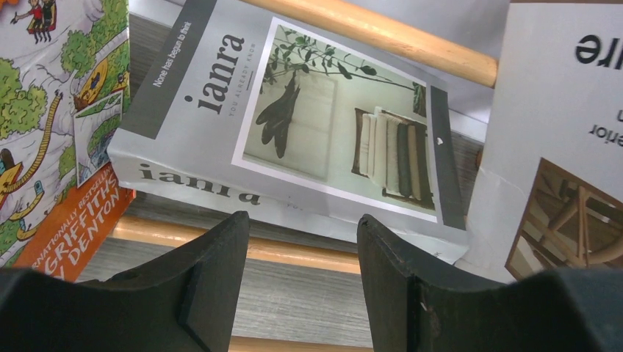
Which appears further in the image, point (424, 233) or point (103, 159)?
point (424, 233)

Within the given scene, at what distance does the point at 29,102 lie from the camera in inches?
4.07

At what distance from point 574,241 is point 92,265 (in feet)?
0.95

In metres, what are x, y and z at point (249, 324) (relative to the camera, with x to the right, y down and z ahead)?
(-0.047, 0.116, 0.254)

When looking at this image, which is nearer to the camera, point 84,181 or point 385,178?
point 84,181

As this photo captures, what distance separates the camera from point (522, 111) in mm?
160

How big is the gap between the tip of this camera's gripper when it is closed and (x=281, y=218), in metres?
0.06

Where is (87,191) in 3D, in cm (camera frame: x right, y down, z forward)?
(-11.0, 0.6, 15.7)

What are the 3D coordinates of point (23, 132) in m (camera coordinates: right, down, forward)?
(-0.095, -0.016, 0.105)

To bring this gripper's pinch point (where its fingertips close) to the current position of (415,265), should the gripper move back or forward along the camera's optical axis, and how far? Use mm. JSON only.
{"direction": "back", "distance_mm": 65}

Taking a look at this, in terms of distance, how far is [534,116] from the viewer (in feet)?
0.50

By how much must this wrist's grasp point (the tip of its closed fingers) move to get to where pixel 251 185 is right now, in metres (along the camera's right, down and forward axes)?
(-0.029, -0.015, 0.035)

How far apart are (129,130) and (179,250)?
0.326 ft

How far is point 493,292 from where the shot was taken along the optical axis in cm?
4.2

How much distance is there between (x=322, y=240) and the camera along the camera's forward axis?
0.25m

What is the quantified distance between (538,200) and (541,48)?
0.240ft

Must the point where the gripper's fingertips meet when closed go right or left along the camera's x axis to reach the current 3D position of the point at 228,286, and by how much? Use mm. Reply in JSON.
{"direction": "left", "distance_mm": 25}

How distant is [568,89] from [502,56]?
1.62 inches

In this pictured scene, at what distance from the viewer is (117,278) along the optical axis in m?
0.07

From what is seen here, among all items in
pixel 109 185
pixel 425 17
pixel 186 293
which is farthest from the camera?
pixel 425 17

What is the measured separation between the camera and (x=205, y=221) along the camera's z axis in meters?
0.25

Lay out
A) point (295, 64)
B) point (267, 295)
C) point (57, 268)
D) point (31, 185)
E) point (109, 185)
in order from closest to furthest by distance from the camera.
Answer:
1. point (31, 185)
2. point (57, 268)
3. point (109, 185)
4. point (295, 64)
5. point (267, 295)

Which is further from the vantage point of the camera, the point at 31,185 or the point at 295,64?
the point at 295,64

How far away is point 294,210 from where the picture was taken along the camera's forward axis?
195 millimetres

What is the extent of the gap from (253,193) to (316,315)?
0.14 meters

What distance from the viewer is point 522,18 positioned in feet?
0.49

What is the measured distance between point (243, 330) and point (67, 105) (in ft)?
0.66
